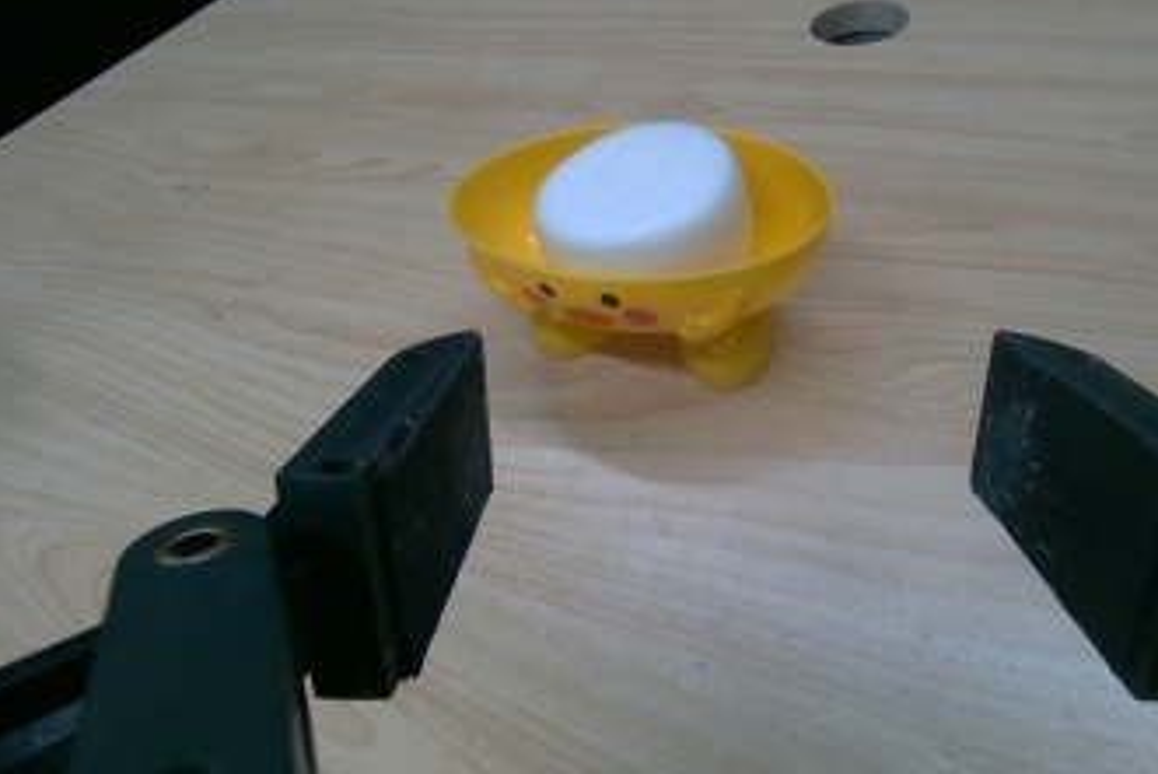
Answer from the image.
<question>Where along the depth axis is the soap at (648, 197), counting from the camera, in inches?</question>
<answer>8.6 in.</answer>
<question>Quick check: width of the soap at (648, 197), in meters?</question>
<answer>0.064 m.</answer>
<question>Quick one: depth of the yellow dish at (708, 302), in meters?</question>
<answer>0.210 m.</answer>
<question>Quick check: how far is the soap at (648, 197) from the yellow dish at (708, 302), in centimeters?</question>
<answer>3.6 cm.</answer>
